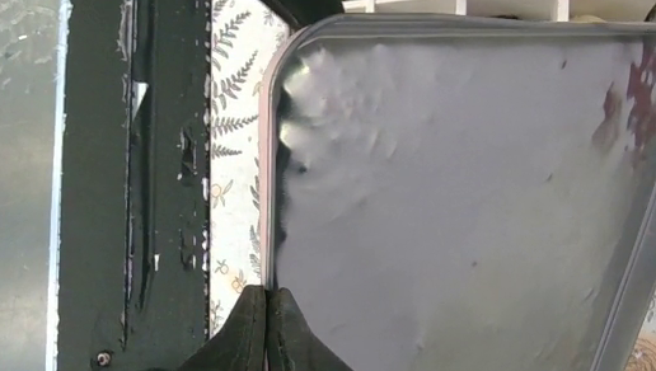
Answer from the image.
> Range to the spot at pixel [654, 170], in centimetres?
17.0
> The spot at pixel [244, 64] or the spot at pixel [474, 366]: which one is farther away from the camera?
spot at pixel [244, 64]
> If you stretched a string from the spot at pixel [384, 320] straight to the spot at pixel [207, 318], how long would it be, in centimetres?
21.6
> Depth check: is the spot at pixel [382, 243] in front of the spot at pixel [207, 318] from the camera's point of view? (yes/no)
yes
> Measure how far the spot at pixel [474, 366] and the spot at pixel [244, 64] are from each other. Answer in centimetres.
26.2
